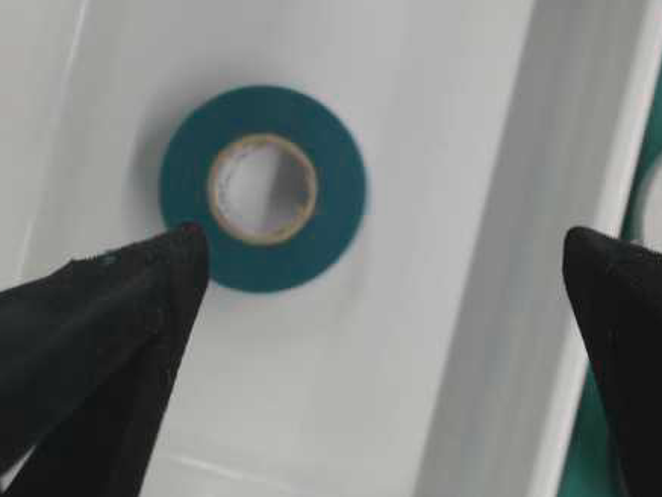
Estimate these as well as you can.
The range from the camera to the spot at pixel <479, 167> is 340 mm.
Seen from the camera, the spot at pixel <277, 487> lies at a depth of 349 mm.
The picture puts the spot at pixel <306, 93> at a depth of 344 mm.
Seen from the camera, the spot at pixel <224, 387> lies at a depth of 350 mm.
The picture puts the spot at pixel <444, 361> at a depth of 343 mm.
